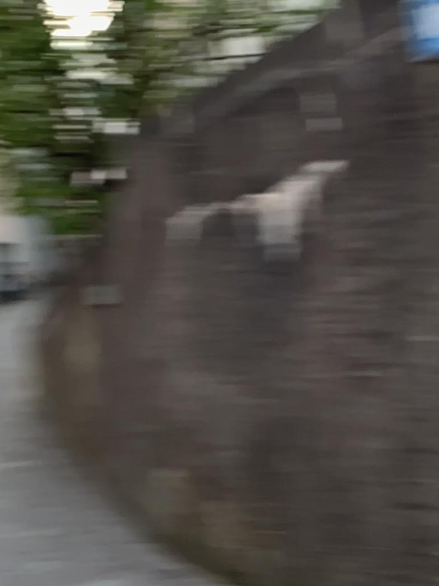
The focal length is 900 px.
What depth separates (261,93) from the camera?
3.57 m

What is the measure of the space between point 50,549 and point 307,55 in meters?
2.81

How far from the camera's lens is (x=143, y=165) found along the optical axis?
438 centimetres

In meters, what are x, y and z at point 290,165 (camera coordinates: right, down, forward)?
(0.27, -0.48, 3.44)

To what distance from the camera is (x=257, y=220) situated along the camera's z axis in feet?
11.9

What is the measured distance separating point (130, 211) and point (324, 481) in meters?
1.80

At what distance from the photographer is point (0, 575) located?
14.4ft

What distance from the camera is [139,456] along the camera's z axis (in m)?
4.60

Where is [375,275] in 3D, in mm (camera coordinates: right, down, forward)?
(518, -61, 3073)

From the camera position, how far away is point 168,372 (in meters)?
4.26

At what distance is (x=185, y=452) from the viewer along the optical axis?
13.6 ft

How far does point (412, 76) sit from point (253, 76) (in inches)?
35.1

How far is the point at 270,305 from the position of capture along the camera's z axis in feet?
11.8

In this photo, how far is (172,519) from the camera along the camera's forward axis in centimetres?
429

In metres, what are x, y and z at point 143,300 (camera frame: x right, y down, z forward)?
(-0.37, 0.04, 4.43)
